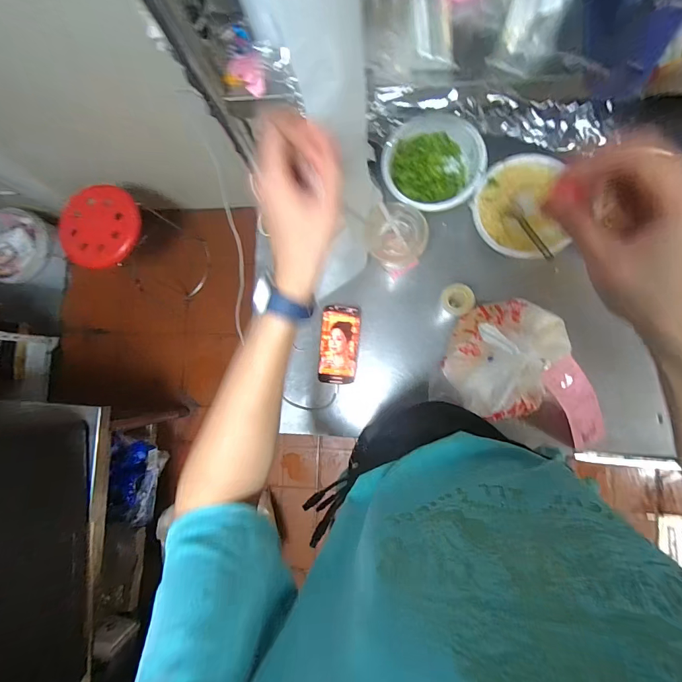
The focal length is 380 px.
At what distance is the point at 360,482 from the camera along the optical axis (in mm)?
423

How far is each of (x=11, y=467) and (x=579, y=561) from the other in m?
1.040

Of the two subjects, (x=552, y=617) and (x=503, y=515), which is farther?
(x=503, y=515)

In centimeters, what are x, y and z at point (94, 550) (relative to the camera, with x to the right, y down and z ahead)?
(-64.1, 54.4, 97.6)

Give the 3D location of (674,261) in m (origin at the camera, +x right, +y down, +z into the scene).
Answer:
(0.202, -0.048, 0.227)

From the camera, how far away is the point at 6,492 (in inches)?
31.20

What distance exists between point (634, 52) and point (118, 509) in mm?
1538

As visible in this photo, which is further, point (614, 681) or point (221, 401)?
point (221, 401)

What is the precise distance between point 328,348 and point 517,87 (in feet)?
1.510

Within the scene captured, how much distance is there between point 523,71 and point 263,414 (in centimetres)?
49.2

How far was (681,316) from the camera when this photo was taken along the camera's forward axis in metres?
0.242

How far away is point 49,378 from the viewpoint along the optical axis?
1740 millimetres

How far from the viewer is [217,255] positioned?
1.589 m

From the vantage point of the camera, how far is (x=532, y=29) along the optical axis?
43.2 cm

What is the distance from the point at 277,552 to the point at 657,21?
63.9 cm

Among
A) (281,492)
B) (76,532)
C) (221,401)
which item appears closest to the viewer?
(221,401)

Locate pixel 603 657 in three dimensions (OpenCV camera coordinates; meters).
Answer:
(0.139, 0.168, 0.199)

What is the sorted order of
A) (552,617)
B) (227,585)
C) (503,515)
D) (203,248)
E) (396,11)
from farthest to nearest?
(203,248)
(396,11)
(503,515)
(227,585)
(552,617)

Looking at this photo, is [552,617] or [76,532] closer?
[552,617]

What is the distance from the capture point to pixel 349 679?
21.0 centimetres

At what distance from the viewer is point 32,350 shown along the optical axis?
1.653m

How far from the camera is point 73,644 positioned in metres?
0.861

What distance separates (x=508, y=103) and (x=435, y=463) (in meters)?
0.443
